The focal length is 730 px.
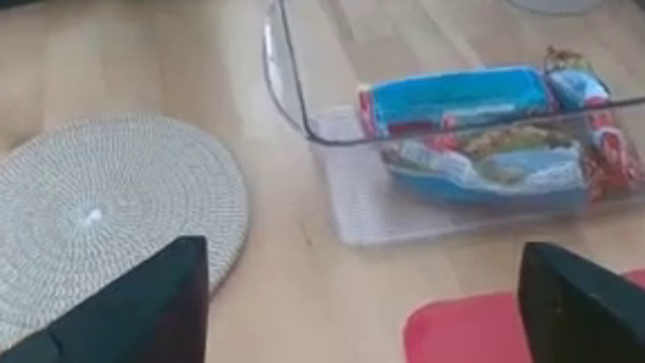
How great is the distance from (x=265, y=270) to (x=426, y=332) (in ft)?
0.399

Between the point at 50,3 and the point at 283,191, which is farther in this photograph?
the point at 50,3

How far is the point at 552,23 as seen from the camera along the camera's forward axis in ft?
1.864

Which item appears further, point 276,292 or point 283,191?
point 283,191

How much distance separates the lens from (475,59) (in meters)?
0.544

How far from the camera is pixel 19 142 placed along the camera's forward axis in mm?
512

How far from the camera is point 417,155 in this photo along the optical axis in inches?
16.29

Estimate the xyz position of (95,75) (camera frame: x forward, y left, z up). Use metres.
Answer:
(0.561, 0.178, 0.083)

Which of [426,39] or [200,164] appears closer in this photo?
[200,164]

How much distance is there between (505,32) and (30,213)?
0.369m

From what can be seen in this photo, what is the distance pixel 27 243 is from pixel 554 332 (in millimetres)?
403

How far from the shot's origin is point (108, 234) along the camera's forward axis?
1.447ft

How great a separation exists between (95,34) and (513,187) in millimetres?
369

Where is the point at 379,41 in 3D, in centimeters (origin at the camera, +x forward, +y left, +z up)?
(56.7, -4.4, 10.9)

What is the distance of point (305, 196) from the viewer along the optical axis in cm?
46.1

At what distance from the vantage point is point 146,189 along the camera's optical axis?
464 millimetres

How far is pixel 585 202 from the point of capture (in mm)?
426

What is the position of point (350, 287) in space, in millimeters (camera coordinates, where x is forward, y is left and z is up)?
(412, -15, -59)

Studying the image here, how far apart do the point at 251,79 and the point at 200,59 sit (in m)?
0.051

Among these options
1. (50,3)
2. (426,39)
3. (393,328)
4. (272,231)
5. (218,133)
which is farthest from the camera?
(50,3)

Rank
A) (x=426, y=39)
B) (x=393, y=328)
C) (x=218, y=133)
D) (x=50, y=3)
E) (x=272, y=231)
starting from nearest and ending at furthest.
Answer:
(x=393, y=328) < (x=272, y=231) < (x=218, y=133) < (x=426, y=39) < (x=50, y=3)

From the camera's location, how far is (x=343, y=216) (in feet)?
1.454

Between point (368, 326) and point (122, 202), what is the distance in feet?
0.578
